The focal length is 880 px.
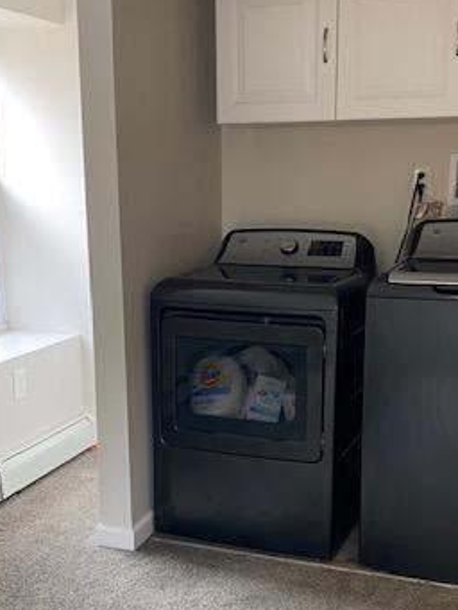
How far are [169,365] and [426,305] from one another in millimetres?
904

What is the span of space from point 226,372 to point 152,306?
34 centimetres

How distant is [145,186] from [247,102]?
1.66 ft

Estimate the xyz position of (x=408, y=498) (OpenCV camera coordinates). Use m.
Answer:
(0.57, 0.61, 2.72)

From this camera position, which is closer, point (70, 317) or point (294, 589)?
point (294, 589)

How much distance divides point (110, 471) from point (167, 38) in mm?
1494

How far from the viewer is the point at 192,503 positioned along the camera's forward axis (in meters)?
3.02

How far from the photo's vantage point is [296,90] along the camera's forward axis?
310 centimetres

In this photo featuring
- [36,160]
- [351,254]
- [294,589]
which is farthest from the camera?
[36,160]

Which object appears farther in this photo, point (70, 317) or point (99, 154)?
point (70, 317)

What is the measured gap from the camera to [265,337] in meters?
2.86

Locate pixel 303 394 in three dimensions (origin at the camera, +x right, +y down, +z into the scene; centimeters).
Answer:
(24, 29, 286)

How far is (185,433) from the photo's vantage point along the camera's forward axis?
3.00 m

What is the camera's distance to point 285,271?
10.7 feet

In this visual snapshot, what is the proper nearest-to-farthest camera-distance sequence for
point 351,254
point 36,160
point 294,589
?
point 294,589 < point 351,254 < point 36,160

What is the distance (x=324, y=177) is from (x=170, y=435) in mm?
1232

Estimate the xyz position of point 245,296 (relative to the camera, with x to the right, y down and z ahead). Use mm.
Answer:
(55, -27, 2866)

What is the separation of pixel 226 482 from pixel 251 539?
0.72ft

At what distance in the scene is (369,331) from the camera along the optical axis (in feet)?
8.86

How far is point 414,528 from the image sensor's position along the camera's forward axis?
2.73 m

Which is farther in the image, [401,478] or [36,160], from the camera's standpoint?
[36,160]

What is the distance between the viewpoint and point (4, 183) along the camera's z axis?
4.04 m

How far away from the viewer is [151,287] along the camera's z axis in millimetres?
3051
